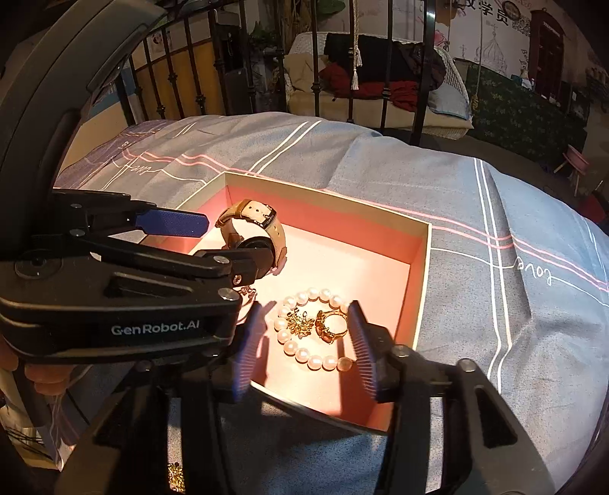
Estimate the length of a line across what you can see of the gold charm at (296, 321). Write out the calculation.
True span ≈ 2.0 cm
Edges: (287, 315), (310, 330)
Span in the image = sqrt((310 - 287)^2 + (330 - 315)^2) = 27 px
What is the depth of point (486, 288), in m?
0.164
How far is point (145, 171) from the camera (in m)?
0.333
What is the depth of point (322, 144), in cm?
33.3
